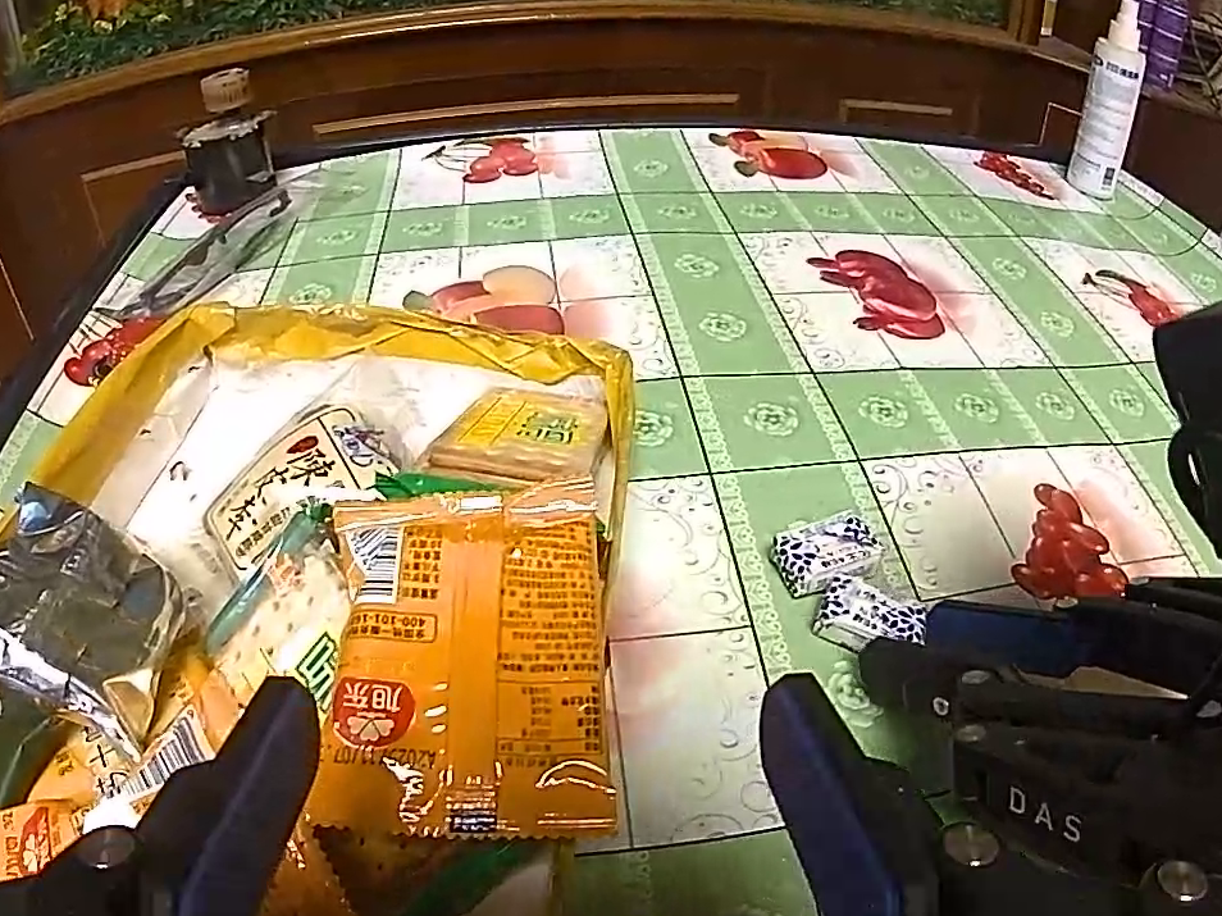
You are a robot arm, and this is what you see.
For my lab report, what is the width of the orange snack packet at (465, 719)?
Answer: 0.058 m
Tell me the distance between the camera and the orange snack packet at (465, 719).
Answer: 0.159 m
